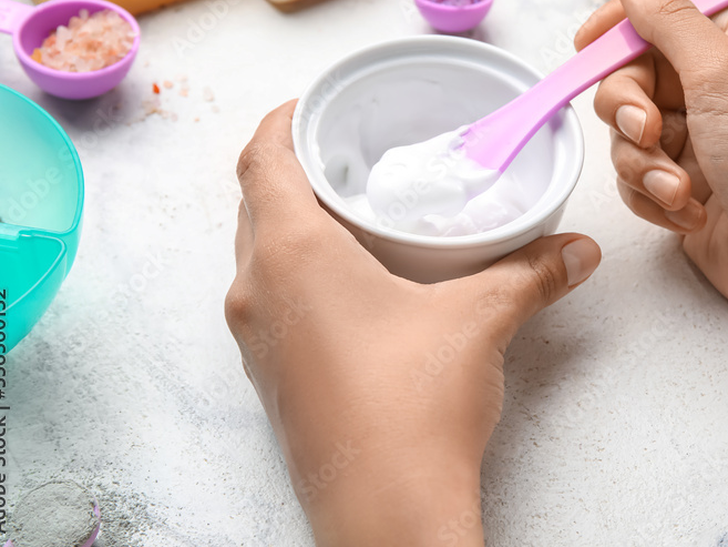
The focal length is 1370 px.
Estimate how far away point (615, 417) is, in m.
0.411
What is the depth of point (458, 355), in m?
0.374
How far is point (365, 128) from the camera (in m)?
0.431
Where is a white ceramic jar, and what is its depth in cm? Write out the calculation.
Pixel: (421, 113)
Opposite edges: (301, 100), (570, 191)
Apparent size = √((570 - 301)² + (191 - 100)²) = 284 px
Real size ≈ 8.7 cm
Distance from the camera = focal length · real size / apparent size = 1370 · 8.7 / 284 = 42.0 cm
